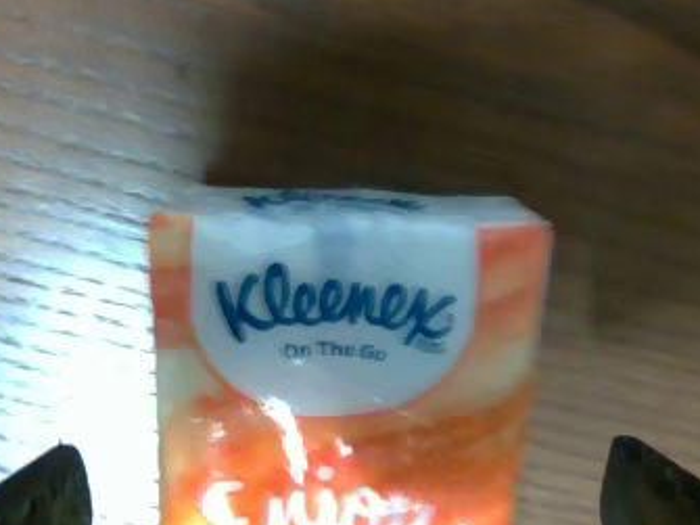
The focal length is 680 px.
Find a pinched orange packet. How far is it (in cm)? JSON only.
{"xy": [347, 300], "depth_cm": 8.4}
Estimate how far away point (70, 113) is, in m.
0.107
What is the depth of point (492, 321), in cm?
8.6
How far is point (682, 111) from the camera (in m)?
0.106
